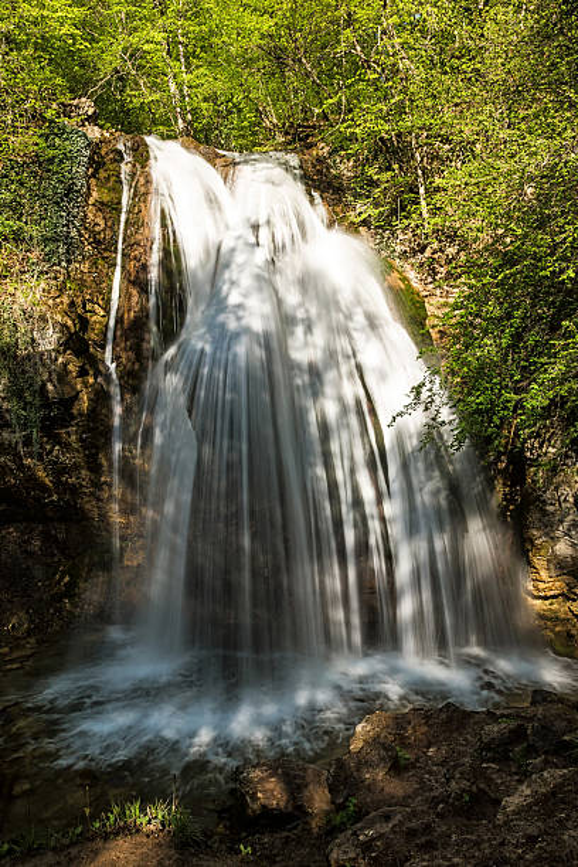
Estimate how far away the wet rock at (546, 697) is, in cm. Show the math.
Opposite edges: (530, 698), (559, 697)
Real size: about 26.0 cm
Size in the image = sqrt((559 - 530)^2 + (698 - 697)^2) = 29 px
Focal length: about 490 px
Depth = focal length * real size / size in the image = 490 * 26.0 / 29 = 439.3 cm
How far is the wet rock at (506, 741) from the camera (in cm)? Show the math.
Opposite edges: (479, 740), (527, 740)
Real size: about 34.4 cm
Size in the image = 527 - 479 = 48 px
Depth = focal length * real size / size in the image = 490 * 34.4 / 48 = 351.2 cm
